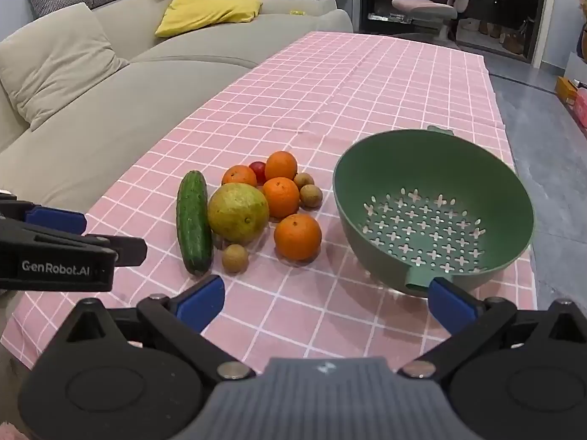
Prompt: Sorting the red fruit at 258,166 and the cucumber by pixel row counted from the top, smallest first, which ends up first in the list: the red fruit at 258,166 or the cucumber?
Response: The red fruit

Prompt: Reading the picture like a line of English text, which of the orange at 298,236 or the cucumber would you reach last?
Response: The orange

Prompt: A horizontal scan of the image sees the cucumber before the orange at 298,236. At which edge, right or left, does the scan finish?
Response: Right

